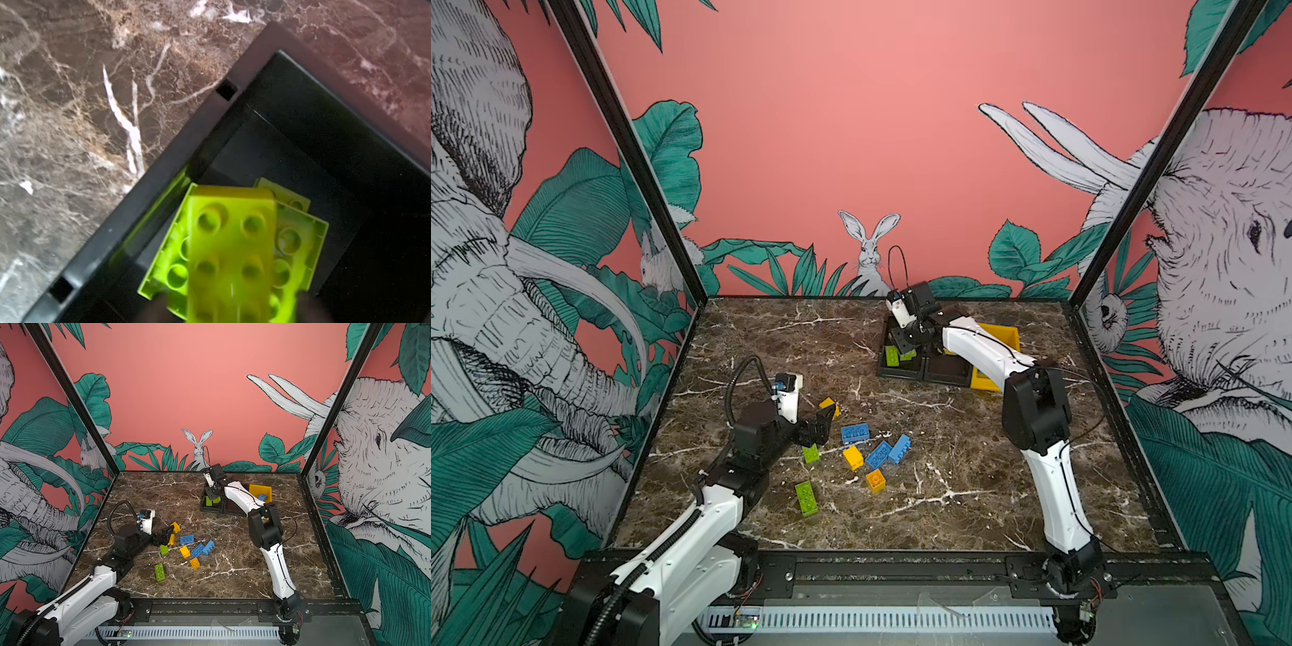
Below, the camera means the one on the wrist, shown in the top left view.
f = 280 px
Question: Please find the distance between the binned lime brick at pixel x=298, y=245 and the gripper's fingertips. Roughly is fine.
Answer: Straight-line range from the fingertips to the binned lime brick at pixel x=298, y=245: 2 in.

